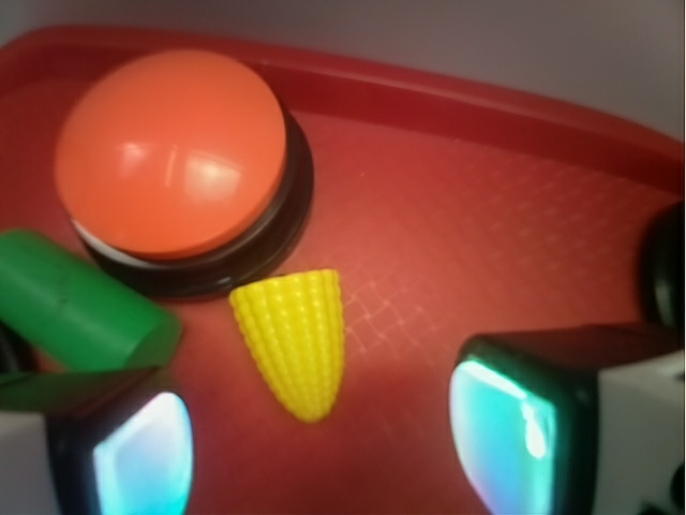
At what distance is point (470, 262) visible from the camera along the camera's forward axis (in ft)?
0.416

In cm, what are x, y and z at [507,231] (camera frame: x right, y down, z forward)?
(6.8, -1.2, 13.1)

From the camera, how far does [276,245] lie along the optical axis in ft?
0.370

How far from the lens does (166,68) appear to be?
0.354ft

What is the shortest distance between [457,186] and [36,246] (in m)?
0.146

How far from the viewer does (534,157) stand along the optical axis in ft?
0.459

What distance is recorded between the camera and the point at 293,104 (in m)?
0.138

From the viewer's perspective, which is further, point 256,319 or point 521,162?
point 521,162

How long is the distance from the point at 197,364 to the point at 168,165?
6.2cm

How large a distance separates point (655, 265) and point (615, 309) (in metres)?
0.023

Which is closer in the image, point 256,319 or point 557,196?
point 256,319

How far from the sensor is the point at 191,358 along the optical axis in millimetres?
113

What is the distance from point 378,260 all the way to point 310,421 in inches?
2.26

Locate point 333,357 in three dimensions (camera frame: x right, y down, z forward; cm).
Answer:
(0.2, 2.7, 9.9)

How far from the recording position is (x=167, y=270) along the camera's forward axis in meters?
0.101

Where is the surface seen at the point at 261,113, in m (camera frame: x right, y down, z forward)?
(-0.020, -0.045, 0.105)

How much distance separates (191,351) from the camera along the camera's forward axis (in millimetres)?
114

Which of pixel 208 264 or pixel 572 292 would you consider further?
pixel 572 292

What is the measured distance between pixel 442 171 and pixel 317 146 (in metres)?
0.049

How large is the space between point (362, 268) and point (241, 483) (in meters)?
0.078

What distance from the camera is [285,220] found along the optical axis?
0.367 ft
